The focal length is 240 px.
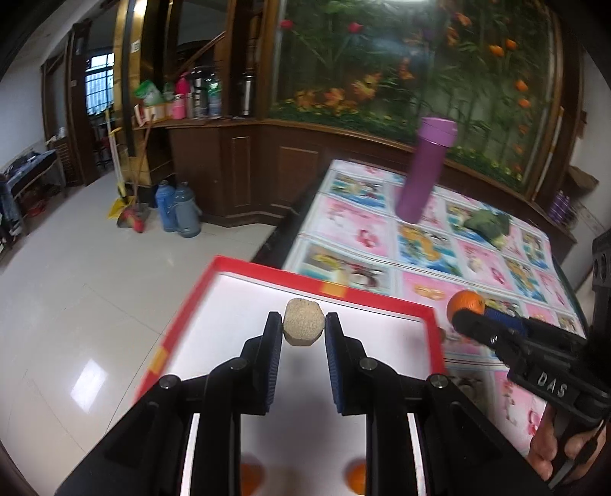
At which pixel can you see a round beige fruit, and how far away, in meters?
(304, 322), 0.118 meters

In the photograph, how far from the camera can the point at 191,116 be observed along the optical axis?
1.24 meters

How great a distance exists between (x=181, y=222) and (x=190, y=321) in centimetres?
142.1

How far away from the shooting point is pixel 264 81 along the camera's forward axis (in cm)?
104.7

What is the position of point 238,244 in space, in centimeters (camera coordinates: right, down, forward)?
(-42.1, -9.0, 149.5)

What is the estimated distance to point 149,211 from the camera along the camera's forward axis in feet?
5.47

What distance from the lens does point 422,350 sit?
0.23 metres

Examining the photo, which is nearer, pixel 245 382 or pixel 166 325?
pixel 245 382

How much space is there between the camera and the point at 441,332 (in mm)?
253

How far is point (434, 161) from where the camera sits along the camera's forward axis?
1.152 ft

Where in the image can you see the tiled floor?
(76,305)

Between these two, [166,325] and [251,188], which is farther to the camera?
[251,188]

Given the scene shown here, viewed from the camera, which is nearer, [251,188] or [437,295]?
[437,295]

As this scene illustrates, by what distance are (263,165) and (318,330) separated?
1.44 m

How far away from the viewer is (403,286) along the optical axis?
309 millimetres

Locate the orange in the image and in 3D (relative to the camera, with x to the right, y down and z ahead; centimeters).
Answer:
[465,302], at (12.3, 3.4, 14.6)

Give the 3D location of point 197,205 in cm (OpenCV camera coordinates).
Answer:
(-74.9, -37.7, 152.5)

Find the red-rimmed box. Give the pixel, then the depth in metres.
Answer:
[382, 301], 0.250 metres

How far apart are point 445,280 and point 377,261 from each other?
0.396 ft

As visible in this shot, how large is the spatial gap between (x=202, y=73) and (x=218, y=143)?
0.62m

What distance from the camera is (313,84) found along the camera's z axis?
3.482 ft
